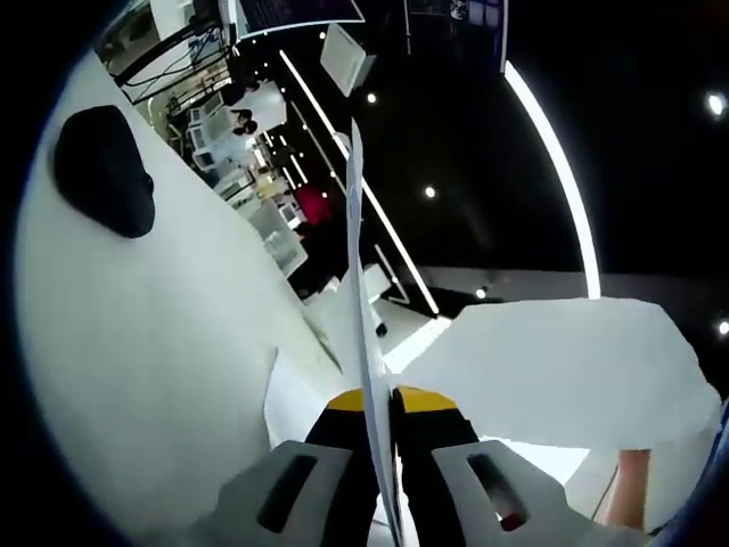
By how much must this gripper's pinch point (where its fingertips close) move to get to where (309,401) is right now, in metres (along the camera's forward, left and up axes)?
(0.131, 0.092, -0.107)

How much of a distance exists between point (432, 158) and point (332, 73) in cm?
200.5

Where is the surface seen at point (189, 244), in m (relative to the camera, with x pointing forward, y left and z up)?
(0.179, 0.196, 0.029)

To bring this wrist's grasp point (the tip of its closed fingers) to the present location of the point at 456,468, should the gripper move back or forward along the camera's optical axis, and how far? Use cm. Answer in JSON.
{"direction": "back", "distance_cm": 7.9}

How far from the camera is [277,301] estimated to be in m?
0.508

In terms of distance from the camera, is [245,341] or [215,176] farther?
[215,176]

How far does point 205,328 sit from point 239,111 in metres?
3.759

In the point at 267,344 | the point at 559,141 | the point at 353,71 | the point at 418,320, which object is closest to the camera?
the point at 267,344

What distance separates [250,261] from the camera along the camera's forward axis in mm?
456

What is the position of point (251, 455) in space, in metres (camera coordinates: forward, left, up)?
(0.089, 0.075, -0.101)

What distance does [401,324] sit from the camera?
5910 mm

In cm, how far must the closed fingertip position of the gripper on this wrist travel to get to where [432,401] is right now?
4.4

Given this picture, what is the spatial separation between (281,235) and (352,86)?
270.8cm

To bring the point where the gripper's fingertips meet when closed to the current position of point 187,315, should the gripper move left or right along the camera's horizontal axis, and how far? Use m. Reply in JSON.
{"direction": "left", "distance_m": 0.134}

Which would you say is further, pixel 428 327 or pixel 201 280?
pixel 428 327

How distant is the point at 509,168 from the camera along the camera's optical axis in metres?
2.011

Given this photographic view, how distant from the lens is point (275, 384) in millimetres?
199

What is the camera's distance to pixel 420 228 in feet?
13.054

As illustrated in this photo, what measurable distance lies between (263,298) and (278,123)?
721.3cm

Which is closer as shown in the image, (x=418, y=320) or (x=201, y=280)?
(x=201, y=280)

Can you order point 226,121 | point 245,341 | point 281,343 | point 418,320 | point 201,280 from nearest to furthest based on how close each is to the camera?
point 201,280
point 245,341
point 281,343
point 226,121
point 418,320

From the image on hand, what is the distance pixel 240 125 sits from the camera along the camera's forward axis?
7.063ft

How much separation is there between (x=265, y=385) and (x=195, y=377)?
9.6cm

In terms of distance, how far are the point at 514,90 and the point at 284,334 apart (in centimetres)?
190.1

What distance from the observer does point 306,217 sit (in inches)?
116.88

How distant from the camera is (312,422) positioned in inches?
8.41

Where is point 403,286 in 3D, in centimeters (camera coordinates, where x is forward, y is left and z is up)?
(611.7, -44.3, -32.0)
